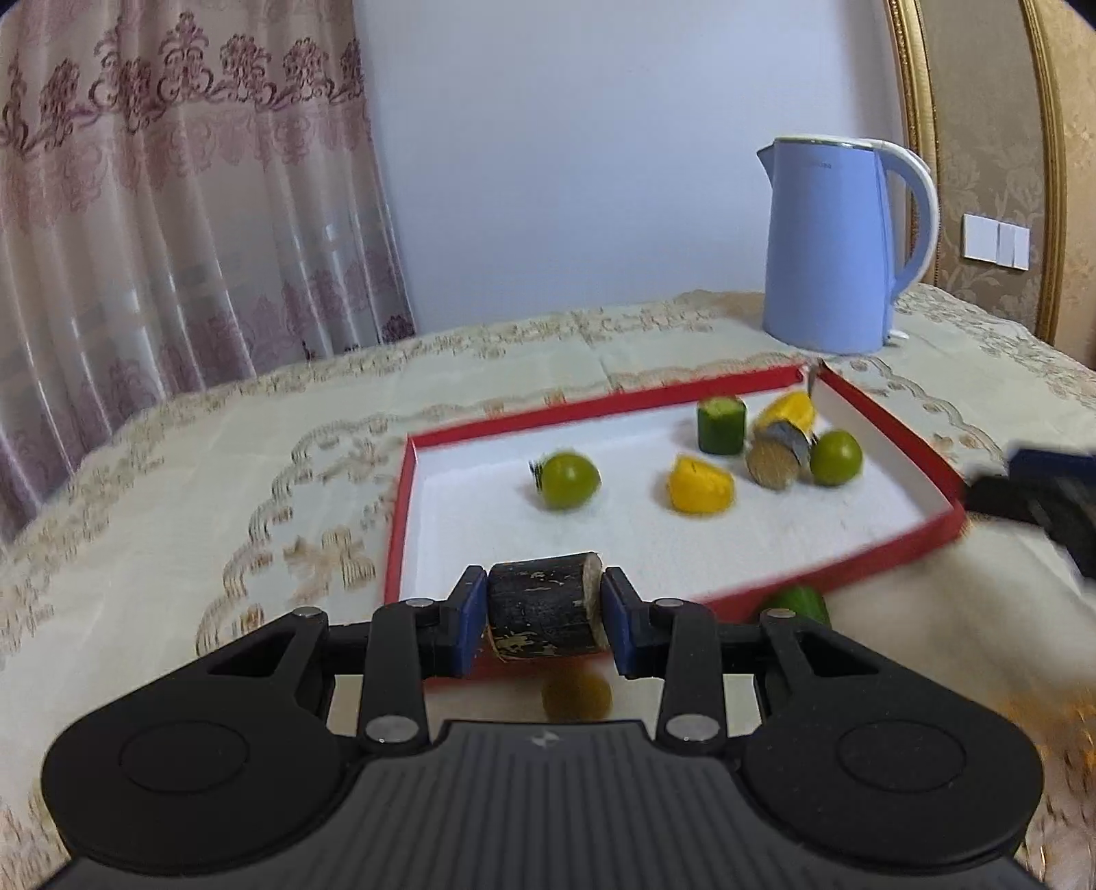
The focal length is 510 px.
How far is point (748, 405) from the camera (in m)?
0.368
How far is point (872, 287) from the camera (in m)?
0.439
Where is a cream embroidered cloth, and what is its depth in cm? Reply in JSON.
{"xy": [207, 465], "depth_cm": 42.6}
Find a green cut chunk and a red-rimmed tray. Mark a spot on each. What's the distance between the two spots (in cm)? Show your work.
Green cut chunk: pixel (720, 426), depth ≈ 31.9 cm
Red-rimmed tray: pixel (884, 542), depth ≈ 20.0 cm
Offset in the image plane ≈ 7.5 cm
Depth offset = 31.9 − 20.0 = 11.9 cm
Distance = √(offset in the image plane² + depth offset²) = √(7.5² + 11.9²) = 14.1 cm
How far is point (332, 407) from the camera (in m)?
0.499
